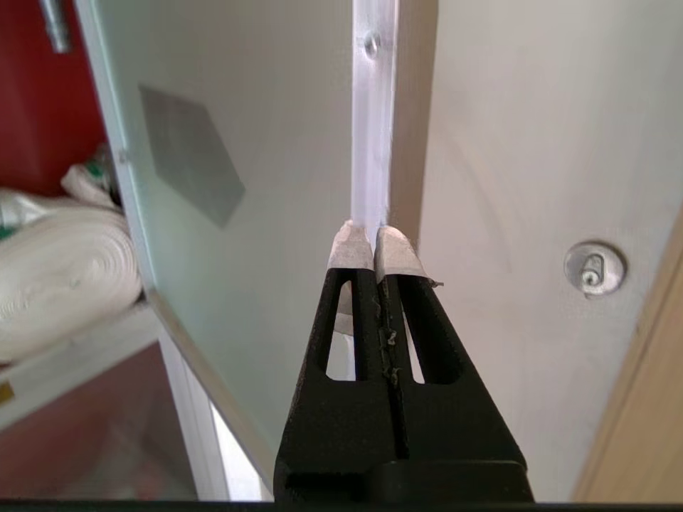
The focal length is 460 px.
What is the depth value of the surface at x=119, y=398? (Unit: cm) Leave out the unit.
80.0
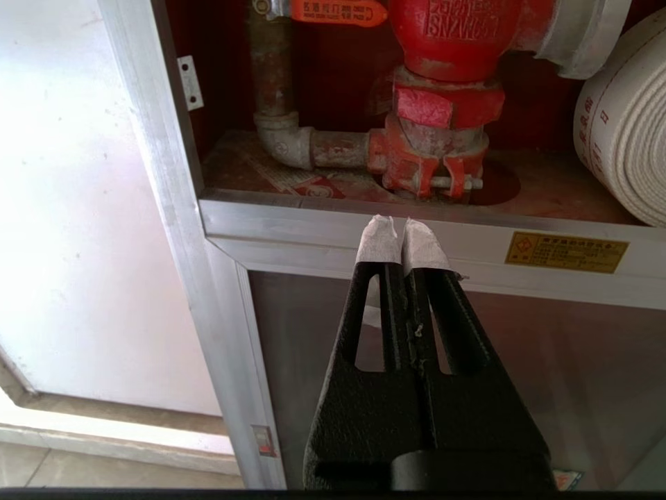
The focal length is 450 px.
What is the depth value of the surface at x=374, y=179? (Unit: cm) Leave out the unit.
44.5
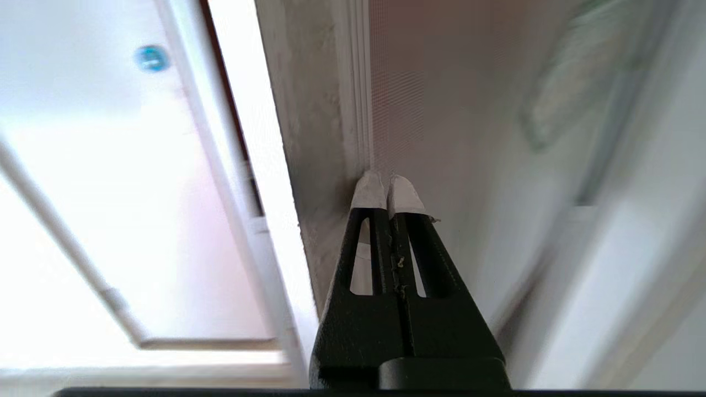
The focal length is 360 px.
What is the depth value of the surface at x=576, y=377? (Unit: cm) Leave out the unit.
77.8
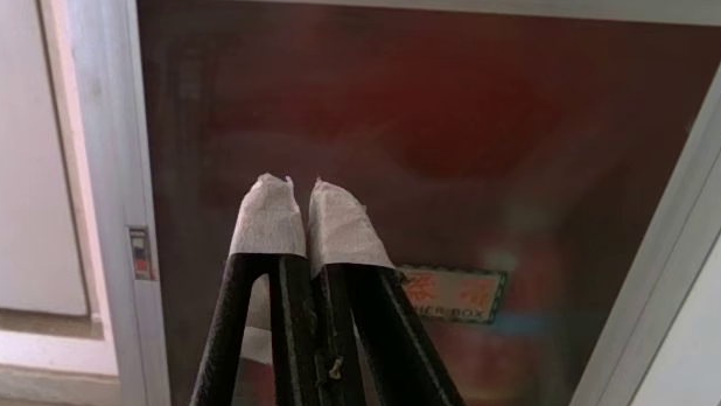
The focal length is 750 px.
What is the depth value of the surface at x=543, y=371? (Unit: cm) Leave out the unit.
103.9
